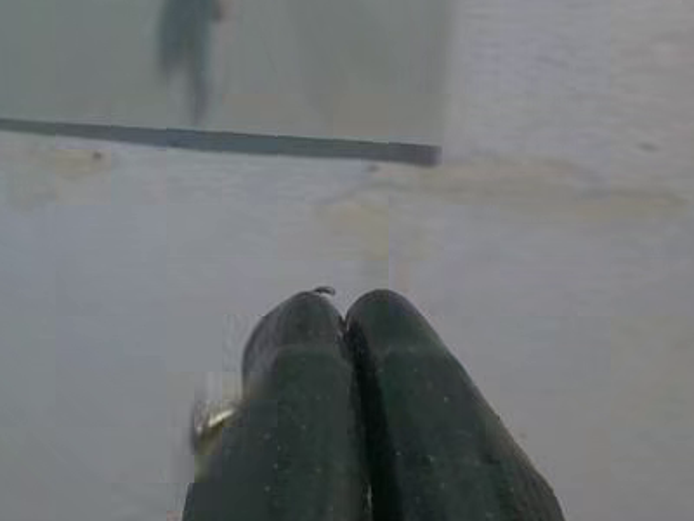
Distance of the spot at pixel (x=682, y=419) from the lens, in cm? About 37.4 cm
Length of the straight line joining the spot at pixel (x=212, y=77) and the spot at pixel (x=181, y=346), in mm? About 161 mm
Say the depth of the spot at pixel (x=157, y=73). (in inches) About 13.9 in
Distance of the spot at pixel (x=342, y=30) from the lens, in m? About 0.330 m
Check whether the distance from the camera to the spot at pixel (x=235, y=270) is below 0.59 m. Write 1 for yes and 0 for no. 1
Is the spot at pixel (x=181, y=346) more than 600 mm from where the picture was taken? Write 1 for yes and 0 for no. 0
